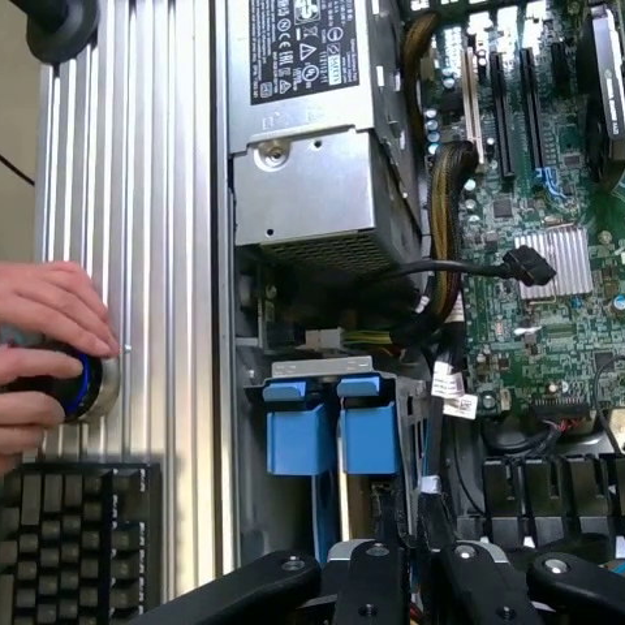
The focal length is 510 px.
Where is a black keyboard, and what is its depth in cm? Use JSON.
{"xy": [68, 535], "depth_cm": 37.3}
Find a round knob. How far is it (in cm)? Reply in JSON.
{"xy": [82, 388], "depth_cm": 39.6}
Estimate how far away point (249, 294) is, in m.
0.237
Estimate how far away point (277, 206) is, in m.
0.221
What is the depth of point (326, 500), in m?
0.242
